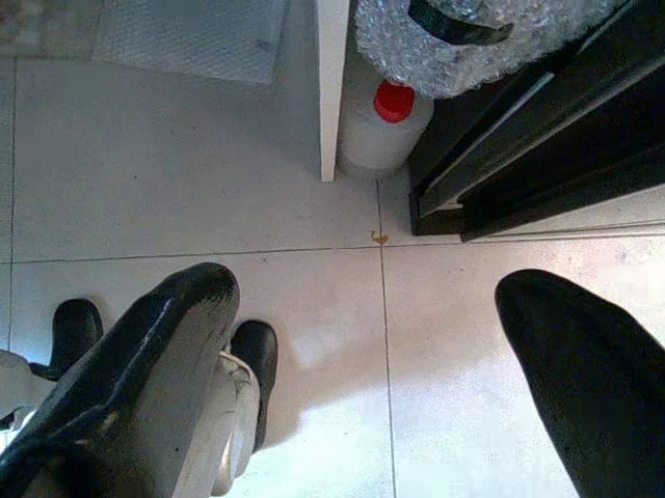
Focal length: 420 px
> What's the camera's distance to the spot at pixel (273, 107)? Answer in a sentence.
In camera coordinates, the spot at pixel (273, 107) has a depth of 67.7 cm.
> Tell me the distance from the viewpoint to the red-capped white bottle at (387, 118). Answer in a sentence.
The depth of the red-capped white bottle at (387, 118) is 46.4 cm.
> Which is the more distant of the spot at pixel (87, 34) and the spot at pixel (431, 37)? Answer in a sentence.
Between the spot at pixel (431, 37) and the spot at pixel (87, 34), the one that lies farther from the camera is the spot at pixel (87, 34).
